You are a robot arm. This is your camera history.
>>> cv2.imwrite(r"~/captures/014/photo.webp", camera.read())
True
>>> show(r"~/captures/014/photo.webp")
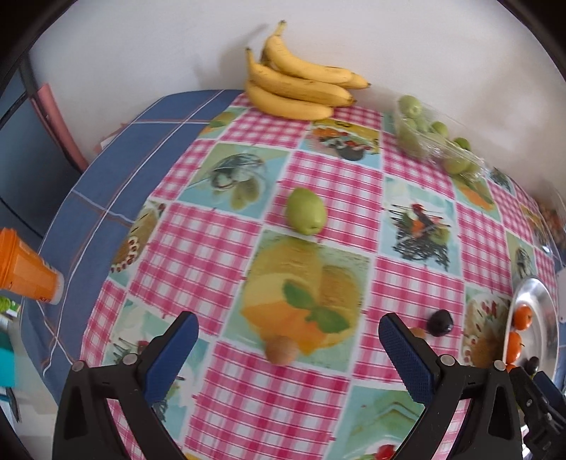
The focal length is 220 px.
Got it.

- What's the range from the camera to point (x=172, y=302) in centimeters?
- About 19.2 cm.
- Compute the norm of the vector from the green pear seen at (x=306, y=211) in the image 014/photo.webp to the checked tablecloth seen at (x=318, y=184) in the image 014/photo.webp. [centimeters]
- About 7.6 cm.
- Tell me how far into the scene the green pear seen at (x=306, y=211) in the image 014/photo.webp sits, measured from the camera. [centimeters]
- About 19.7 cm.
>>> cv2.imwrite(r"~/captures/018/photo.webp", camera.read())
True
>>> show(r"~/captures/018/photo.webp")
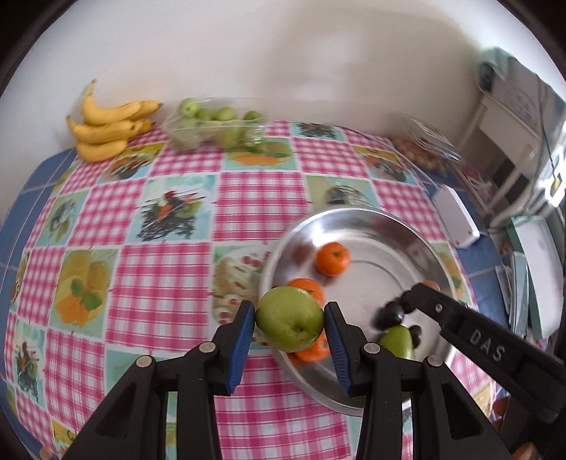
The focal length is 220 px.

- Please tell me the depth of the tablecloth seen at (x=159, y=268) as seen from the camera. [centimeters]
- About 21.5 cm.
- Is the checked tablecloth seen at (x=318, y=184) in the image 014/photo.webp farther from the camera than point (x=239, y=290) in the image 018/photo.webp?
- Yes.
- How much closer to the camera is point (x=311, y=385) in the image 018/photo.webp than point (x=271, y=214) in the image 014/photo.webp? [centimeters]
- 8.7 cm.
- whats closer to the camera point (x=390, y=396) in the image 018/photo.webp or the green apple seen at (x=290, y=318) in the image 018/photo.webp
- Point (x=390, y=396) in the image 018/photo.webp.
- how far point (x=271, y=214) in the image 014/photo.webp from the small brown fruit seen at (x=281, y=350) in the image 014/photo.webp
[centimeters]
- About 14.1 cm.
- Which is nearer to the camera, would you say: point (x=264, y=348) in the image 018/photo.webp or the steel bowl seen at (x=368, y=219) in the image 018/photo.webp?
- Point (x=264, y=348) in the image 018/photo.webp.
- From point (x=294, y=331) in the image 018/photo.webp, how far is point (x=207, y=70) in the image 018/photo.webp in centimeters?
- About 48.2 cm.
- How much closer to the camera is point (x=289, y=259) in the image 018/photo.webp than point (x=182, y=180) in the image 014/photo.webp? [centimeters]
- 3.9 cm.
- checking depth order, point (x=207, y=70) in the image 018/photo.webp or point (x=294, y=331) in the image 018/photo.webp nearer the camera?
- Point (x=294, y=331) in the image 018/photo.webp.
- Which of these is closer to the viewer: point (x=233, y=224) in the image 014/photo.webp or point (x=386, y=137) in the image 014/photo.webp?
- Point (x=233, y=224) in the image 014/photo.webp.
